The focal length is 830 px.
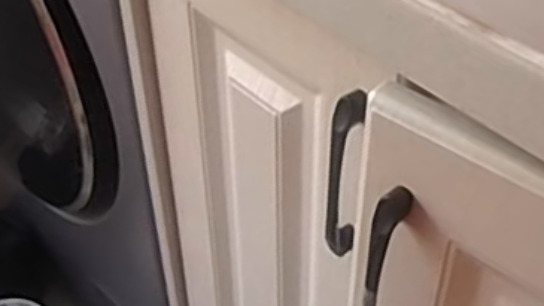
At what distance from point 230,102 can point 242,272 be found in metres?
0.188

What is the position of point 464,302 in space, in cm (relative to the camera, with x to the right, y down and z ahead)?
(10.5, 8.2, 45.5)

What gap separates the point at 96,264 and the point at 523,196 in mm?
783

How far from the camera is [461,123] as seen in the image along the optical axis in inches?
15.63

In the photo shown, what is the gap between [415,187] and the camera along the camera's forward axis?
1.392 feet

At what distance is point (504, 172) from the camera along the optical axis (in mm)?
381

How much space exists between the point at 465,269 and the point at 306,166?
16.5 cm

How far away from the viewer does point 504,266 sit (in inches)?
16.09

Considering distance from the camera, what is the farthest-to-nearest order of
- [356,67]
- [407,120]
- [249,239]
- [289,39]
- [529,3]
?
[249,239] → [289,39] → [356,67] → [407,120] → [529,3]

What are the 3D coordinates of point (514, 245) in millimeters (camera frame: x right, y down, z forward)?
(115, 44, 397)

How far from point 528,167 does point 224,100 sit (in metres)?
0.292

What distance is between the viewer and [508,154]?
0.382m

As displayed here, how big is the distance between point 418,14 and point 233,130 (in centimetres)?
26.9

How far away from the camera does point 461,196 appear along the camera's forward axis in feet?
1.324

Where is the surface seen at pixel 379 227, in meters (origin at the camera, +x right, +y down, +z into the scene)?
(0.055, 0.039, 0.429)

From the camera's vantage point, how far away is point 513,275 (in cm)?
40.8

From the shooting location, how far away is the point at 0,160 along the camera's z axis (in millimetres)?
1306

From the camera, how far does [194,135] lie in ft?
2.254

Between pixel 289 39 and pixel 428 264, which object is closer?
pixel 428 264

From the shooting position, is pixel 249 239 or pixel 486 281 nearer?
pixel 486 281

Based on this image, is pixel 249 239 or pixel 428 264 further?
pixel 249 239

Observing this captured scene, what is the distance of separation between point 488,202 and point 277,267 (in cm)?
30.5

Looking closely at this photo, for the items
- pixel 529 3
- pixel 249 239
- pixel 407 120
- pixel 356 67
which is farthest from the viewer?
pixel 249 239
